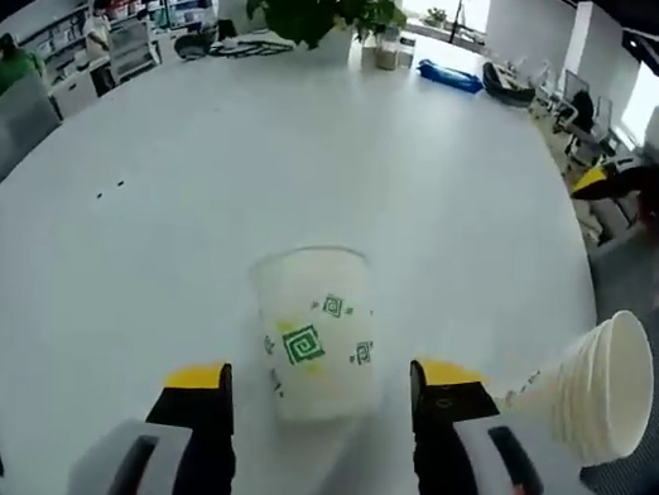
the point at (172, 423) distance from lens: 54 mm
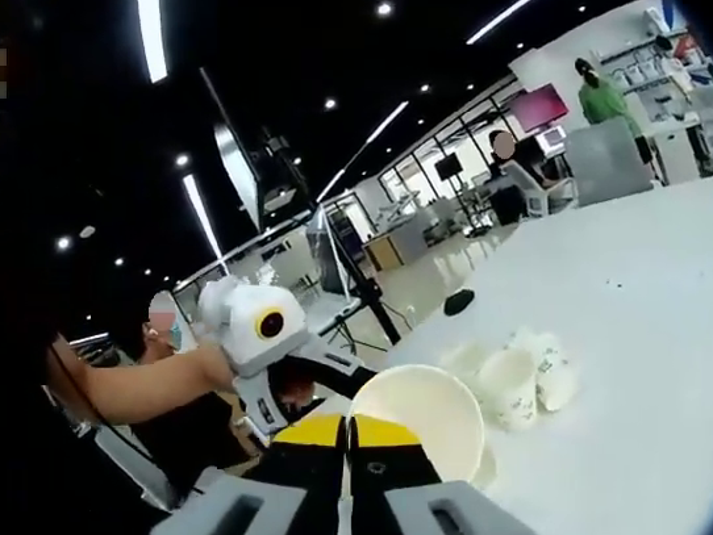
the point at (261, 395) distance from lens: 203 mm
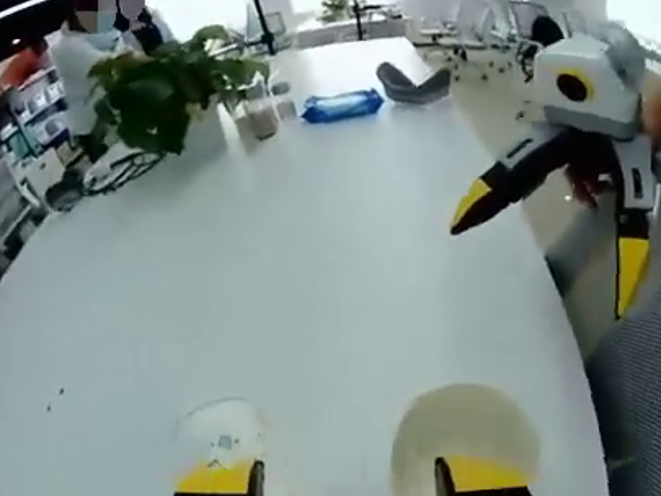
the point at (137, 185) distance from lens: 730 mm
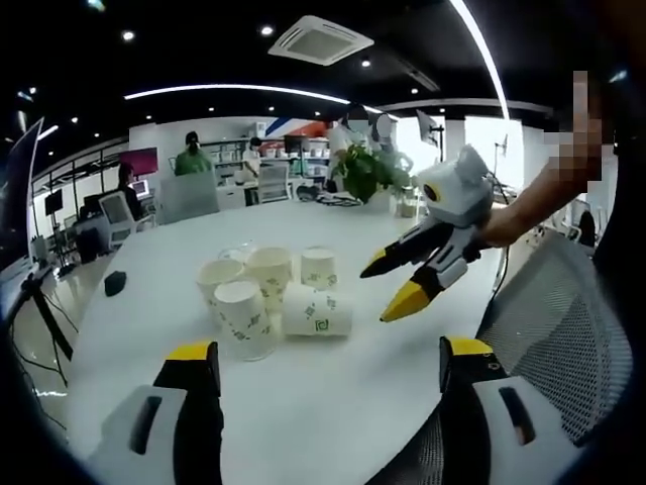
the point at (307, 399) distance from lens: 175 mm
